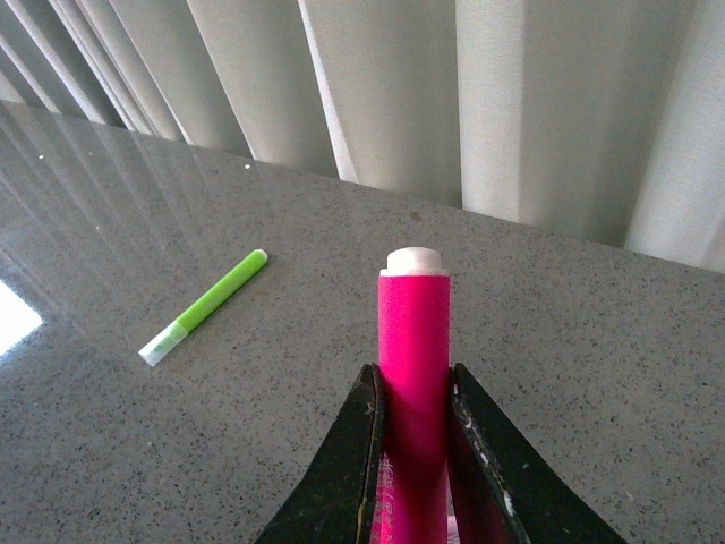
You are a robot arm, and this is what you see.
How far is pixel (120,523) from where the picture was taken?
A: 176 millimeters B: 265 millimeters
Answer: B
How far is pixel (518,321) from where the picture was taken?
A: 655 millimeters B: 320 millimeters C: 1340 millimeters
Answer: B
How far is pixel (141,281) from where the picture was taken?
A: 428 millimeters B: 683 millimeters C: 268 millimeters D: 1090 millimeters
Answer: A
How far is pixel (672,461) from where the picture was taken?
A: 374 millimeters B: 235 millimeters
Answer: B
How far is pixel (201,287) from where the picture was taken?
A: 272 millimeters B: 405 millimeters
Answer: B
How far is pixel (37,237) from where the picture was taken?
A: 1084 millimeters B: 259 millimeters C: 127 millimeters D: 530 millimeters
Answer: D
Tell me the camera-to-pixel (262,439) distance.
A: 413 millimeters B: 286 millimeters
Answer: B
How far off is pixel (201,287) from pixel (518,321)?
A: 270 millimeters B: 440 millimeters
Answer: A
